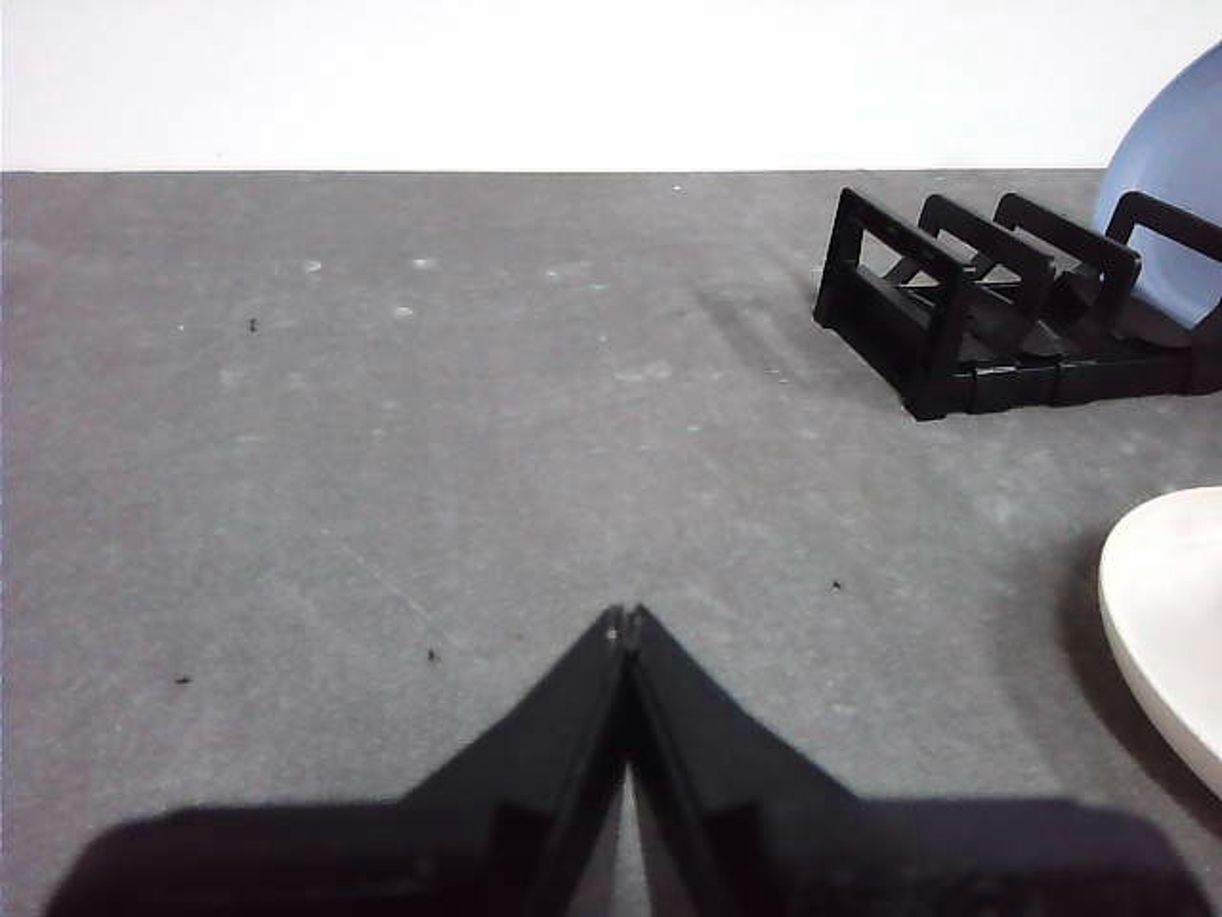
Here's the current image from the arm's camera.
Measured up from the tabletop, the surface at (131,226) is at 0.0 cm.
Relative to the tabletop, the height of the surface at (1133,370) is 1.6 cm.
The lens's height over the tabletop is 21.0 cm.
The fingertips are 11.4 cm off the tabletop.
